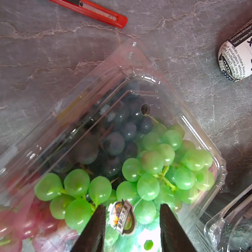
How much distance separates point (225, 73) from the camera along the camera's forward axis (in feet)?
0.715

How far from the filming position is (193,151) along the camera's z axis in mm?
139

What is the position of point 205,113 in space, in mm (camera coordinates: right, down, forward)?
(124, -18, 230)

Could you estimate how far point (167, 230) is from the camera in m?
0.073

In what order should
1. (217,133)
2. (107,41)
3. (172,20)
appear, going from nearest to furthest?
1. (107,41)
2. (172,20)
3. (217,133)

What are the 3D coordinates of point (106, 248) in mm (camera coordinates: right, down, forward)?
(-15, 88, 118)

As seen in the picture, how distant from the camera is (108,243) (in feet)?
0.385

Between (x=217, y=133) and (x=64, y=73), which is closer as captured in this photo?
(x=64, y=73)

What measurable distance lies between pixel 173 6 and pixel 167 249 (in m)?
0.255

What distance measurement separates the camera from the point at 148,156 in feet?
0.408

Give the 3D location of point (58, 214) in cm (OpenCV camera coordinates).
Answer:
(-5.0, 6.2, 11.7)

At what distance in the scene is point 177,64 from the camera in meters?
0.214

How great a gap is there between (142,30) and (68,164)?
0.178 meters

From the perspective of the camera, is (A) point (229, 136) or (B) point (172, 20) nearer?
(B) point (172, 20)

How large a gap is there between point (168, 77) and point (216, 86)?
0.281 ft

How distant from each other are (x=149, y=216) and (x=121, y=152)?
0.168 ft

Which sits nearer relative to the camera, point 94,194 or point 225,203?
point 94,194

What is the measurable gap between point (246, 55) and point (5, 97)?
29.9cm

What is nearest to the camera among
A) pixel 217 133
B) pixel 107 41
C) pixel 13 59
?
pixel 13 59

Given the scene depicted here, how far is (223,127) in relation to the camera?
0.787 ft

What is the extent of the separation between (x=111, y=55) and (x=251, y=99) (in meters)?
0.245

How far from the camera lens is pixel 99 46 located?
0.186m

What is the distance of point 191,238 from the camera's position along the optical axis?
231 mm
